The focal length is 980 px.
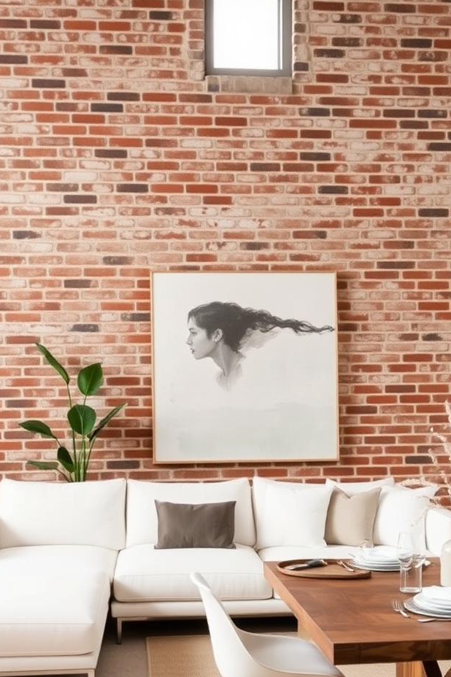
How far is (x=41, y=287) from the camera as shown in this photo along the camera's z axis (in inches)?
251

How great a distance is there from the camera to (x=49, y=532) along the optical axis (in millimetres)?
5579

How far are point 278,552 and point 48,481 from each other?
166 cm

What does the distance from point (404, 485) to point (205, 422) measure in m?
1.34

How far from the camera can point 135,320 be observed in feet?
21.1

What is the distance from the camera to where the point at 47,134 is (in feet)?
21.0

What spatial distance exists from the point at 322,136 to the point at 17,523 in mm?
3154

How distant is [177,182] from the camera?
646cm

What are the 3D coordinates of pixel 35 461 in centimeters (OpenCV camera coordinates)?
(-119, 77, 613)

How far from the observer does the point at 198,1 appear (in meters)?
6.45

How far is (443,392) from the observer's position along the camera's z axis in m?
6.58

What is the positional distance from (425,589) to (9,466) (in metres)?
3.71

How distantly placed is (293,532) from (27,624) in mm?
1908

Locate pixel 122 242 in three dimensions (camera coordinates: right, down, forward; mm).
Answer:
(-667, -618, 6419)

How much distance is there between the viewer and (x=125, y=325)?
21.1 ft

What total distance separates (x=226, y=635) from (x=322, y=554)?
2.30 metres

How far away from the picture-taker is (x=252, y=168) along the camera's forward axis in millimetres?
6500

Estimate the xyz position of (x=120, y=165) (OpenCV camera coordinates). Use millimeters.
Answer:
(-674, -1114, 6426)

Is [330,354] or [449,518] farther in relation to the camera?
[330,354]

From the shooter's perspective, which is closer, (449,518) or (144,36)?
(449,518)

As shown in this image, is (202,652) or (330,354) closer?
(202,652)
